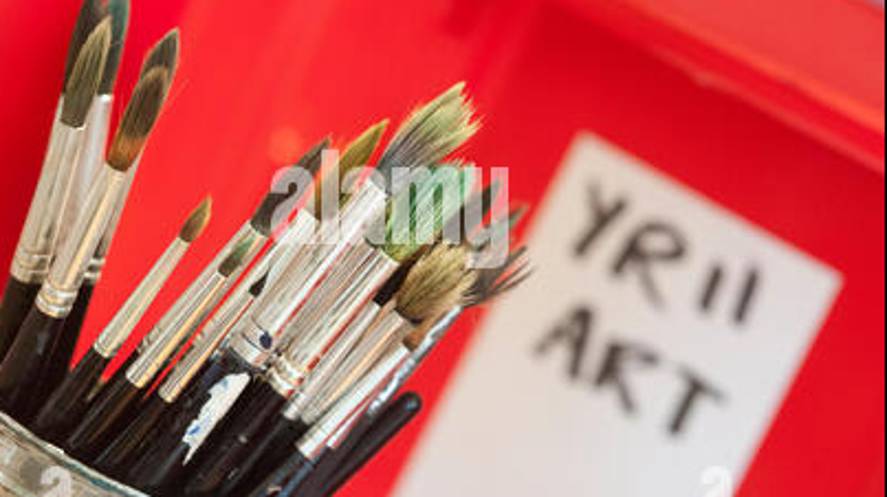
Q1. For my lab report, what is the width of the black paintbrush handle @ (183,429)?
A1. 0.9 centimetres

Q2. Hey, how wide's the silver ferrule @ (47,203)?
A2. 0.6 centimetres

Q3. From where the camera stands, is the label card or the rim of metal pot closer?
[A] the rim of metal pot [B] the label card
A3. [A] the rim of metal pot

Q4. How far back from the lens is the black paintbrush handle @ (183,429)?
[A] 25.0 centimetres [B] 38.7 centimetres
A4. [B] 38.7 centimetres

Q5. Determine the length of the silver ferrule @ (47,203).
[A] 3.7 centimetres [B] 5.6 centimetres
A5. [A] 3.7 centimetres

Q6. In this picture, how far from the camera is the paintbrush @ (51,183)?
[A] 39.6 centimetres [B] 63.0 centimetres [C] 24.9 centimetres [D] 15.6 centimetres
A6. [A] 39.6 centimetres

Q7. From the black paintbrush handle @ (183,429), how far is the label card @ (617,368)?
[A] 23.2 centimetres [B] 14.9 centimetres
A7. [A] 23.2 centimetres

